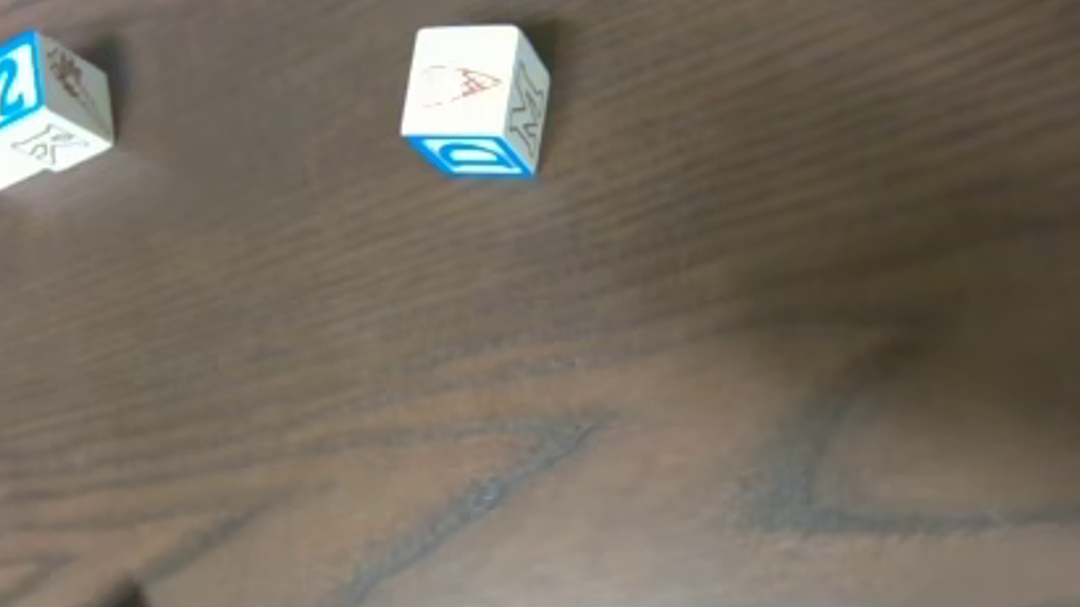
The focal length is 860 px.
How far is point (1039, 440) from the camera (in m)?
0.20
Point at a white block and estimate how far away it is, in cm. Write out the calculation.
Pixel: (476, 106)
Edges: (470, 175), (480, 26)
Size in pixels = √((480 - 470)² + (175 - 26)²) = 149 px
Real size ≈ 3.9 cm
Depth = focal length × real size / size in pixels = 860 × 3.9 / 149 = 22.5 cm
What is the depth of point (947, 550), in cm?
20.4
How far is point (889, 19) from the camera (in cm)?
21.9
